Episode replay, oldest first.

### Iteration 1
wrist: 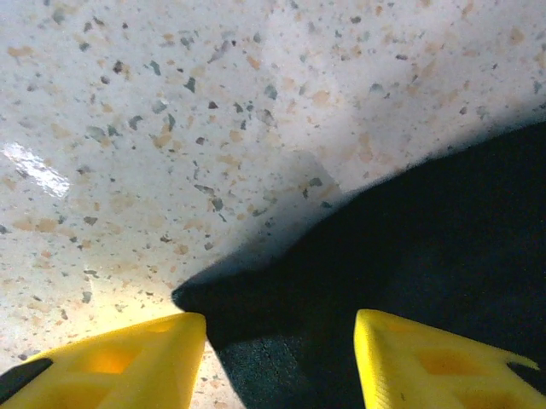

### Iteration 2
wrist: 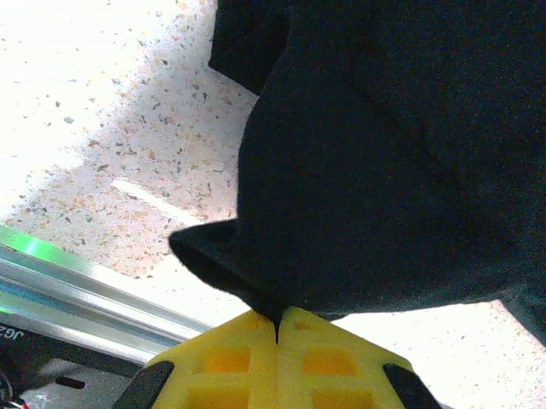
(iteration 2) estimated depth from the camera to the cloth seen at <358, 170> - 6.6 inches
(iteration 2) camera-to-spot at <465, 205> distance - 7.4 inches
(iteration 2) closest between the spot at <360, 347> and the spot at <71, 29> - the spot at <360, 347>
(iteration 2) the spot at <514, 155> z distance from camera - 7.4 inches
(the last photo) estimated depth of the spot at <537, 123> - 7.2 inches
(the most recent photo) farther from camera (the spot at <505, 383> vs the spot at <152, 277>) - the spot at <505, 383>
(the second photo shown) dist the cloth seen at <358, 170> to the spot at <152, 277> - 4.8 inches
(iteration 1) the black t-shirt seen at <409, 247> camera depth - 3.7 inches
